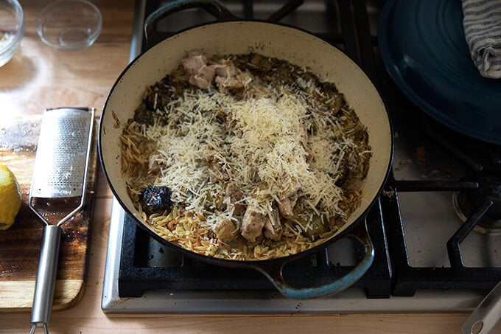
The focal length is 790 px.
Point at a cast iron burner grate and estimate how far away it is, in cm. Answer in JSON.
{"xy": [238, 279], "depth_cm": 88.3}
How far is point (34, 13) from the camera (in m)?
1.129
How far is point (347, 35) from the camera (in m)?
1.067
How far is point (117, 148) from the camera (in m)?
0.942
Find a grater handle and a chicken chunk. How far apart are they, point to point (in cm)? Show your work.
Grater handle: pixel (46, 276), depth ≈ 87.9 cm
Chicken chunk: pixel (253, 223), depth ≈ 87.4 cm
Offset in the image plane ≈ 23.7 cm
Depth offset = 87.9 - 87.4 = 0.5 cm
Distance = √(offset in the image plane² + depth offset²) = √(23.7² + 0.5²) = 23.7 cm
